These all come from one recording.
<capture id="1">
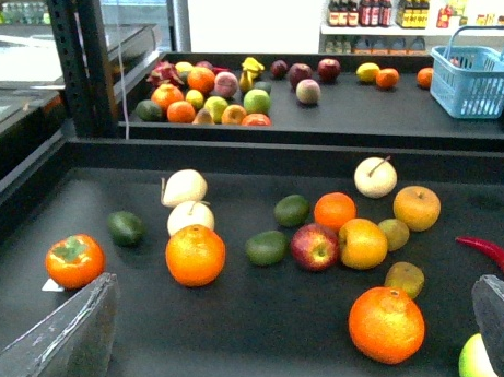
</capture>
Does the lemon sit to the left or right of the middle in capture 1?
right
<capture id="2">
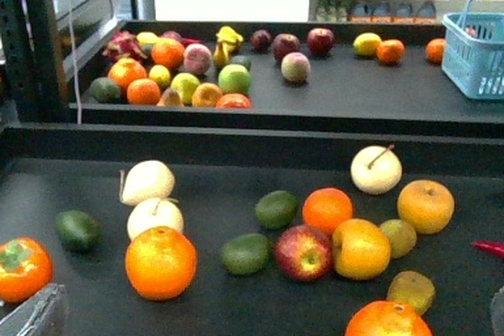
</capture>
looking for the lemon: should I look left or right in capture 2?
right
